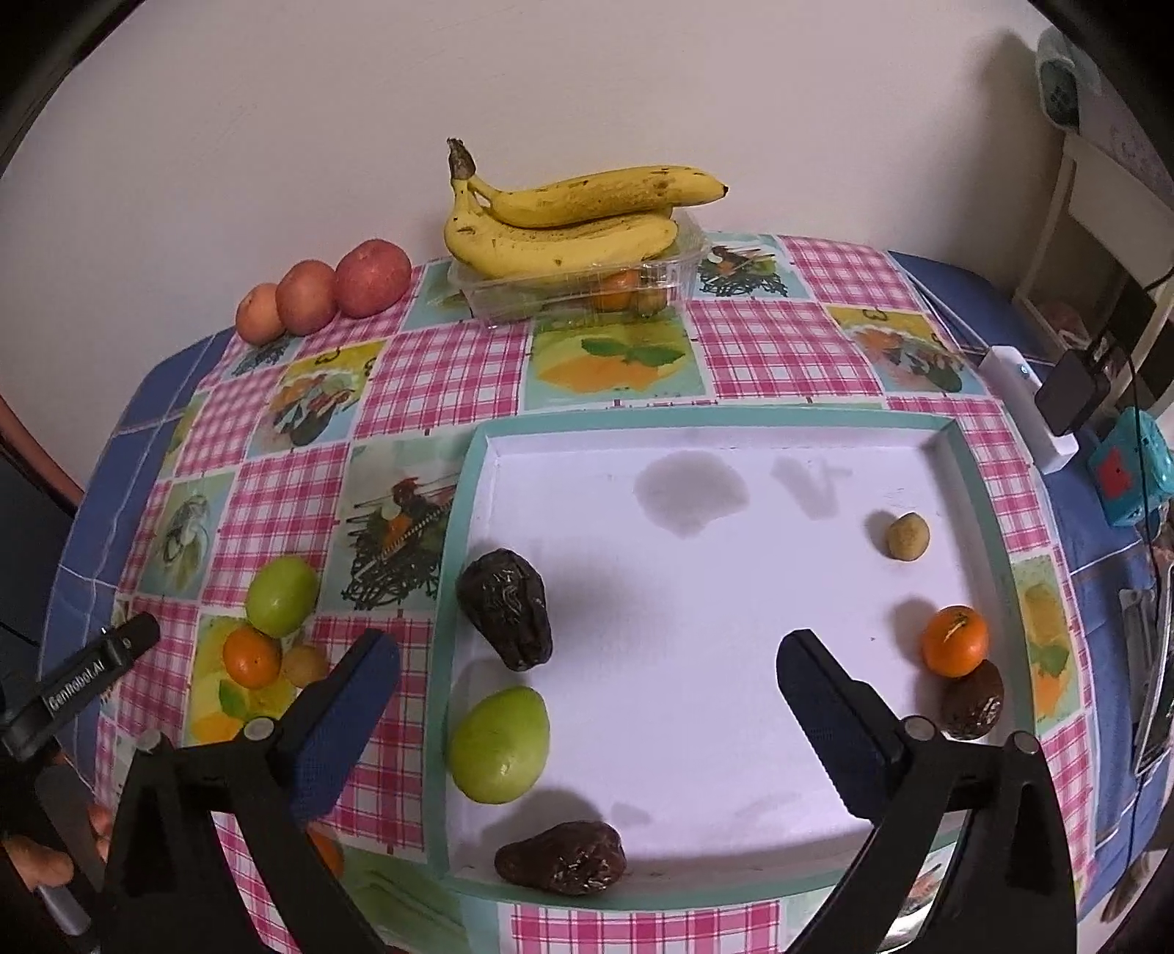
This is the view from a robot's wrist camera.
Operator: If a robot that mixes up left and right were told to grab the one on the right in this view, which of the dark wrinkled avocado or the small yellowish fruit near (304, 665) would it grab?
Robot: the small yellowish fruit
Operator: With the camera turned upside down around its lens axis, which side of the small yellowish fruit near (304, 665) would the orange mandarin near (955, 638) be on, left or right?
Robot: left
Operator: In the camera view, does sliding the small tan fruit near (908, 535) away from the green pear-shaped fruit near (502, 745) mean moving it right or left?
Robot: right
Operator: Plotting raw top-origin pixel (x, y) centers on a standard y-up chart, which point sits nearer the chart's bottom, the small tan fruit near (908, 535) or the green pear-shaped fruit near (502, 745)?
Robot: the small tan fruit
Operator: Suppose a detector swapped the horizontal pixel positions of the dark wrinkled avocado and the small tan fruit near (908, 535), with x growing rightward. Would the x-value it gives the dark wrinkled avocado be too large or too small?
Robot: too large
